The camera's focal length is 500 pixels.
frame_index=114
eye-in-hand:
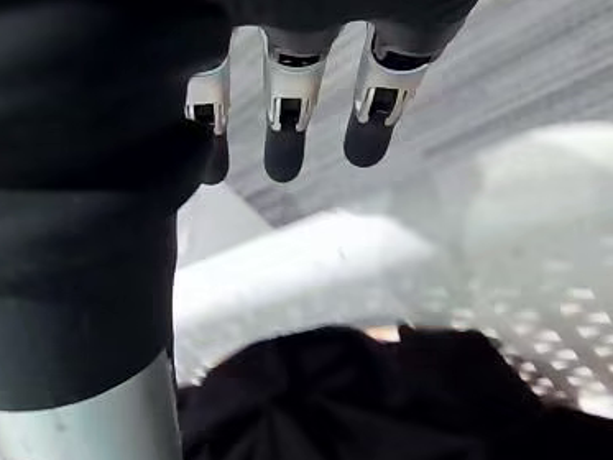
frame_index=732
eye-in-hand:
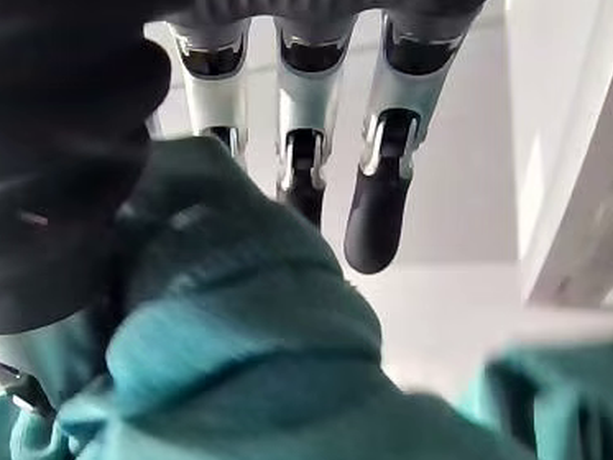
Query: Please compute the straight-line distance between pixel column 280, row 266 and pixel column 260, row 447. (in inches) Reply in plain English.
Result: My estimate is 1.0 in.
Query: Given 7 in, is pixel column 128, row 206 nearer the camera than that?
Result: yes
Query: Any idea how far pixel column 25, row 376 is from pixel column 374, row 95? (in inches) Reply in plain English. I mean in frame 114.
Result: I'd say 4.8 in.
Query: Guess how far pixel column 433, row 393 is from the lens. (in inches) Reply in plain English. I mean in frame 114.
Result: Depth: 8.4 in.
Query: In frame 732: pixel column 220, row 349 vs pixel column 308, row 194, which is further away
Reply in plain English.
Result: The more distant is pixel column 308, row 194.
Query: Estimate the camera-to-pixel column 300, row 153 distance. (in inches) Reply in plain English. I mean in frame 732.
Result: Close to 6.3 in.
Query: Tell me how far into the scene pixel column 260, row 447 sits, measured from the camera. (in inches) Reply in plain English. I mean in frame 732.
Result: It's roughly 2.3 in from the lens.
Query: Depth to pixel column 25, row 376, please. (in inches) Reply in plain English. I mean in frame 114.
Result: Estimated at 2.2 in.
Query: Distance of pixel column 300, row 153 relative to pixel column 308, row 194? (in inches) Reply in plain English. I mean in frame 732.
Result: Around 0.5 in, point to point.
